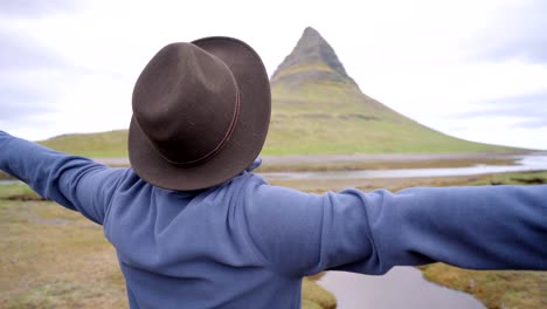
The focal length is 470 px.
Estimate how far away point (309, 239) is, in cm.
72.8
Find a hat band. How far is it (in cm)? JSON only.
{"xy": [219, 145], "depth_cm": 85.9}
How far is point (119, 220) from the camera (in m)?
0.88
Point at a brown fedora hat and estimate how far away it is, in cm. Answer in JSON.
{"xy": [199, 114], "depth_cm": 80.5}
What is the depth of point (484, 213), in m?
0.63
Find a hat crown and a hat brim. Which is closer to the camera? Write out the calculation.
Hat crown: at (186, 103), depth ≈ 79.4 cm
Hat brim: at (239, 138), depth ≈ 89.5 cm
Compare the depths: 79.4 < 89.5
Closer: hat crown
